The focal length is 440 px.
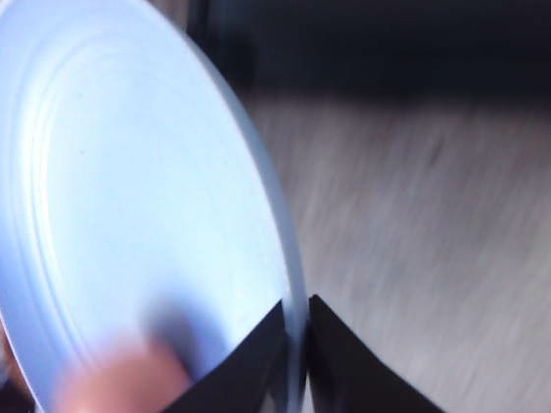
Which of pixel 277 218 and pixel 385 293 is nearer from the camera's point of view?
pixel 277 218

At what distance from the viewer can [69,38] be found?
15.8 cm

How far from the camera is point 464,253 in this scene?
0.647ft

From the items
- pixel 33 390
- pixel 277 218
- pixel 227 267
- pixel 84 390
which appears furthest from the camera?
pixel 33 390

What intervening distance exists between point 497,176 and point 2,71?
0.206 metres

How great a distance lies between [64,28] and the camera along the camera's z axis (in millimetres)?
156

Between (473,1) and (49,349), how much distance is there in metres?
0.243

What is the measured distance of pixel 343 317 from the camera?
0.243 metres

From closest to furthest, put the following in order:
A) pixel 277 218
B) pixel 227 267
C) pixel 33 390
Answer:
pixel 277 218
pixel 227 267
pixel 33 390

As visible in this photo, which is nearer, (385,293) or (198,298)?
(198,298)

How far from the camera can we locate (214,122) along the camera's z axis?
0.431 ft

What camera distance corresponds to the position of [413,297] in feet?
0.706

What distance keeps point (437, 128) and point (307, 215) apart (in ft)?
0.288

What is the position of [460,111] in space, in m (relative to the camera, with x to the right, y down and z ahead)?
(0.082, -0.042, 0.192)

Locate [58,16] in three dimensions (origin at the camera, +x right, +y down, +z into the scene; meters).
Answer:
(-0.073, -0.064, 0.153)

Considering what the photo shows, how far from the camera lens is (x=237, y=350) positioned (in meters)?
0.091

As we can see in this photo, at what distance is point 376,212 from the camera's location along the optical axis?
0.737ft

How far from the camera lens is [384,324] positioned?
22.7 centimetres

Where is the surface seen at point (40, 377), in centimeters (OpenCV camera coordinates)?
(-10.6, 7.7, 20.7)

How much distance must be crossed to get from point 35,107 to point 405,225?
0.566 ft

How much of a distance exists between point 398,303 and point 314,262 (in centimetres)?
5.4

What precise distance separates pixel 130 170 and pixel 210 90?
3.10 inches

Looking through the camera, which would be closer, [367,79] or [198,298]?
[198,298]
